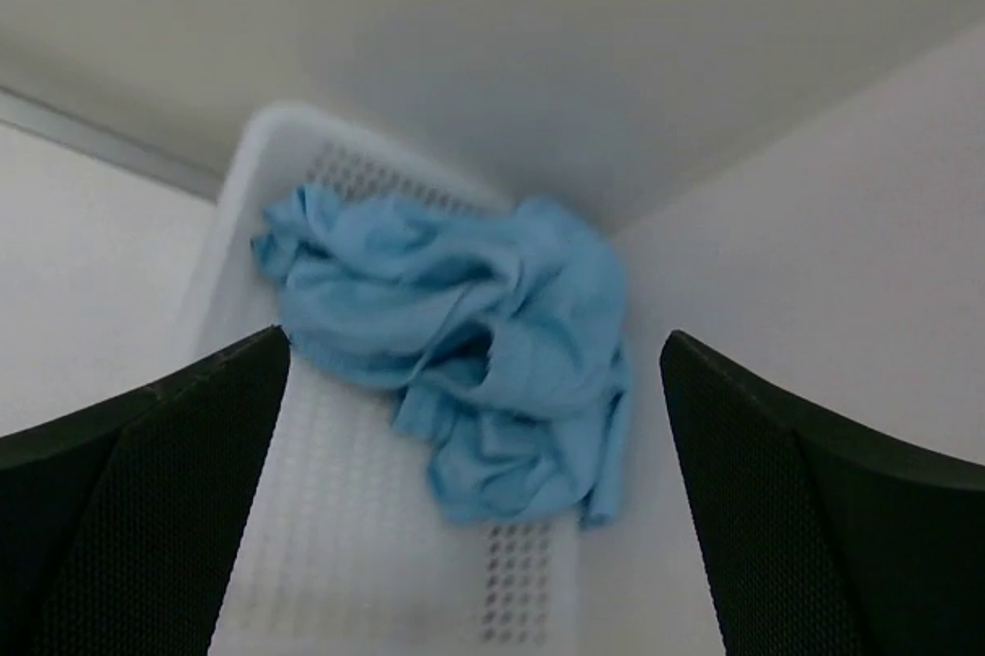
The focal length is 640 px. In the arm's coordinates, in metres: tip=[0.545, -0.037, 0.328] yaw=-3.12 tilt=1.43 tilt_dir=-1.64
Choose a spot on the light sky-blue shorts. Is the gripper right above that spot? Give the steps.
Light sky-blue shorts: pixel (468, 338)
Spot straight below the gripper: (185, 512)
Offset right in the image ≈ 0.131 m
Offset up in the image ≈ 0.110 m
Image right, in the arm's axes = (cos(yaw), sin(yaw)) = (cos(-3.12), sin(-3.12)) = (-1.000, -0.022)
Image up, in the arm's axes = (-sin(yaw), cos(yaw)) = (0.022, -1.000)
Move = offset right · image right + offset up · image up = 0.131 · (-1.000, -0.022) + 0.110 · (0.022, -1.000) = (-0.129, -0.113) m
New position = tip + move = (0.545, -0.037) + (-0.129, -0.113) = (0.416, -0.150) m
Distance to move = √((-0.129)² + (-0.113)²) = 0.171 m
Lined up (within 0.02 m)? 0.171 ≥ 0.02, so no
